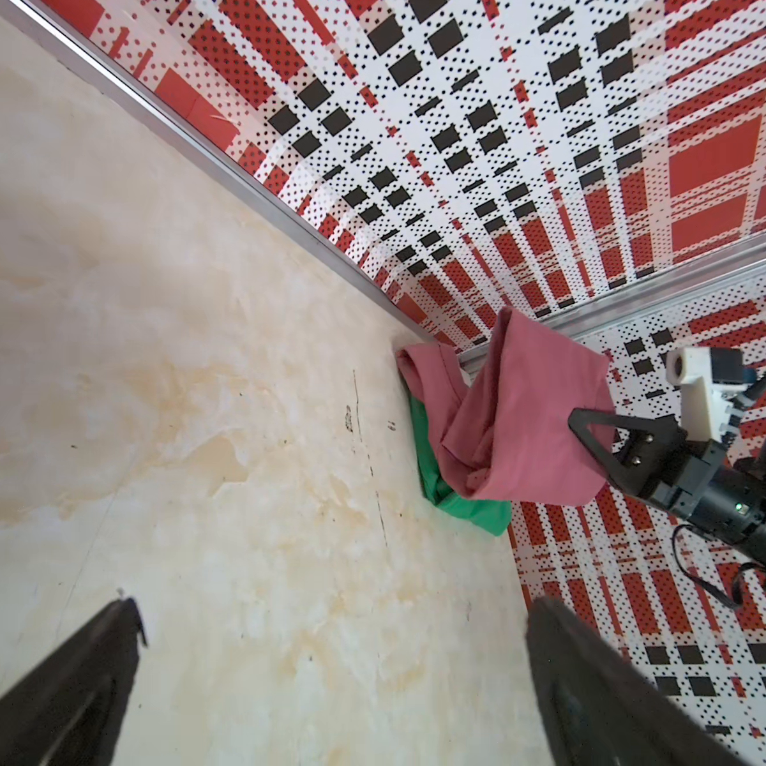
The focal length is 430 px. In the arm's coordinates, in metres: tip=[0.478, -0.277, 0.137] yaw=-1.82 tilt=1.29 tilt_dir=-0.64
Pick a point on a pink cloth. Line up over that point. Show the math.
Pink cloth: at (509, 453)
Going straight down, the gripper lands at: (57, 665)
Gap right in the image ≈ 0.292 m
Gap up in the image ≈ 0.161 m
Image right, in the arm's axes = (cos(yaw), sin(yaw)) = (cos(-1.82), sin(-1.82)) = (-0.247, -0.969)
Image up, in the arm's axes = (-sin(yaw), cos(yaw)) = (0.969, -0.247)
Move = gap right · image right + gap up · image up = 0.292 · (-0.247, -0.969) + 0.161 · (0.969, -0.247) = (0.084, -0.323) m
New position = tip + move = (0.478, -0.277) + (0.084, -0.323) = (0.562, -0.600) m
Distance to move = √(0.084² + (-0.323)²) = 0.334 m
Lined up to begin with (within 0.02 m)? 0.334 ≥ 0.02, so no
